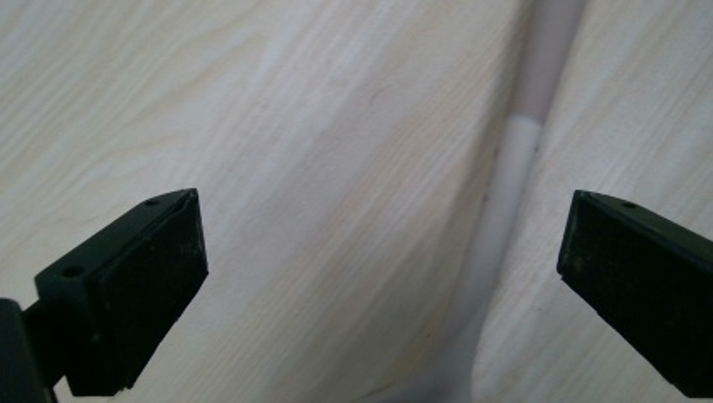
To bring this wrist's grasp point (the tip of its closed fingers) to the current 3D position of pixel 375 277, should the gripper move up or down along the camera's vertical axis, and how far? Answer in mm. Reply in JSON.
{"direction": "down", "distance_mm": 29}

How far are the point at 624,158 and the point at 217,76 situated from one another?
0.18 metres

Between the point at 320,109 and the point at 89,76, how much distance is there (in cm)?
11.1

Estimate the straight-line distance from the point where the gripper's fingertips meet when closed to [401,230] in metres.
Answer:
0.04

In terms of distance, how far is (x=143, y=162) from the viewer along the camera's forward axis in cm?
16.2

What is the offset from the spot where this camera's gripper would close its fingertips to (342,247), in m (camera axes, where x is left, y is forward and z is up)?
(0.016, 0.040, -0.017)

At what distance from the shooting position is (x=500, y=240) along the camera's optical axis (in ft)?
0.49

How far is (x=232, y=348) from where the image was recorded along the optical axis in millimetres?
147

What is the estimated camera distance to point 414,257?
0.489 feet

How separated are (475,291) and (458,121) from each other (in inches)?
2.82

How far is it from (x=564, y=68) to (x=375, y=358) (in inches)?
5.81

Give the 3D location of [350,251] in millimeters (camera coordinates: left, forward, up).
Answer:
(3, 151, -20)

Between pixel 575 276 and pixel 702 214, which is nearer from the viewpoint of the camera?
pixel 575 276

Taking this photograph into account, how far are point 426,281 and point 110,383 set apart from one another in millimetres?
111

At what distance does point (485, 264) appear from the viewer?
147 millimetres

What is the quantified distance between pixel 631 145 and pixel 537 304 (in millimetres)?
79

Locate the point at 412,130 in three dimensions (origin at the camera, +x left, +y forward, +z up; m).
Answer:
(-0.024, 0.158, 0.031)

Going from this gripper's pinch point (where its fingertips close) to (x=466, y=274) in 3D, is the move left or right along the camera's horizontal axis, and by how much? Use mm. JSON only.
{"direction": "right", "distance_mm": 34}

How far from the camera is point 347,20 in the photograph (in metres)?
0.17

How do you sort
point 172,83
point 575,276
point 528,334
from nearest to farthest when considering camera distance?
point 575,276 → point 528,334 → point 172,83

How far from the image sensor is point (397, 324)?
0.14m

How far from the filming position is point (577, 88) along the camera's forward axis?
157 millimetres

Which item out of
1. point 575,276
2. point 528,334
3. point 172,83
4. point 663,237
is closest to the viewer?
point 663,237

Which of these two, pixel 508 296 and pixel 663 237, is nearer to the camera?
pixel 663 237

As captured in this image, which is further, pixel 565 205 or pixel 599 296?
pixel 565 205

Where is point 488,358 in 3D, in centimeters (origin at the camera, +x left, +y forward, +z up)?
(-5.1, 14.1, -6.1)

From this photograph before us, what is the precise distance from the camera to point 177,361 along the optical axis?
0.482ft
